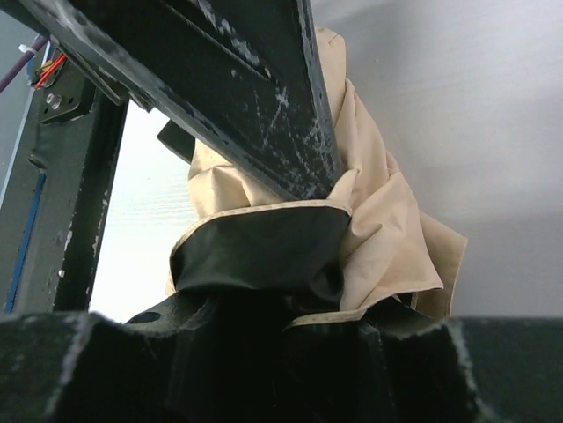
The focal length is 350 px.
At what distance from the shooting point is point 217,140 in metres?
0.093

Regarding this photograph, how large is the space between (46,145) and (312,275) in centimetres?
32.6

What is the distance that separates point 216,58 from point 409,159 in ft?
0.343

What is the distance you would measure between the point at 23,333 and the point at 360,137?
114 millimetres

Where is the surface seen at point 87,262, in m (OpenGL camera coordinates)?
(-0.151, -0.044, -0.268)

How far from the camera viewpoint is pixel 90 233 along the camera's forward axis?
274mm

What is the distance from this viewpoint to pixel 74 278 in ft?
0.864

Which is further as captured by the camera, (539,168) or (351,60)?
(351,60)

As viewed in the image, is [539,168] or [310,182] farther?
[539,168]

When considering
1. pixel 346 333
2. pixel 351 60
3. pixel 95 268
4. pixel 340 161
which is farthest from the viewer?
pixel 95 268

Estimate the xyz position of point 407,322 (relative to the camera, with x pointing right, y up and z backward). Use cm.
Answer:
(3.0, -2.7, -7.9)

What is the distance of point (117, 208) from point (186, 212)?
0.226ft

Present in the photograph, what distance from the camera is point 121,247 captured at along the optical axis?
24.0 cm

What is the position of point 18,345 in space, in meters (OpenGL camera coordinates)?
(-0.029, -0.016, -0.038)

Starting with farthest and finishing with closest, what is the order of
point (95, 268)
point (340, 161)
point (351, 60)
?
point (95, 268) → point (351, 60) → point (340, 161)

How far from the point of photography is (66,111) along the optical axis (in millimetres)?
307

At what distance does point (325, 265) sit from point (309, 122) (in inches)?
1.70

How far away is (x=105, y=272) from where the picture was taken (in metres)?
0.241

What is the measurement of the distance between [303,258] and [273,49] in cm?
5.9

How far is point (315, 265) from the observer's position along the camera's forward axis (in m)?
0.101

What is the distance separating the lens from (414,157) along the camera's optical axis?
0.518ft

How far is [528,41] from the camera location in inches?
5.78
